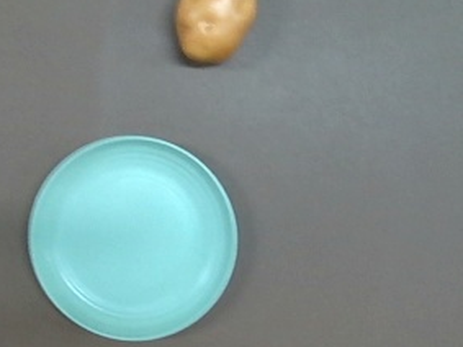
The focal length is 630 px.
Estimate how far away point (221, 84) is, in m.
0.599
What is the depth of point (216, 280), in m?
0.612
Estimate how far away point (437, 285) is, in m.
0.633
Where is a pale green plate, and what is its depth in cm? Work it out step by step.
Position in the image: (134, 229)
Opposite edges: (28, 238), (236, 238)
Size in pixels = 236 − 28 = 208 px
Real size ≈ 19.9 cm
Depth = focal length × real size ÷ size in pixels = 630 × 19.9 ÷ 208 = 60.3 cm
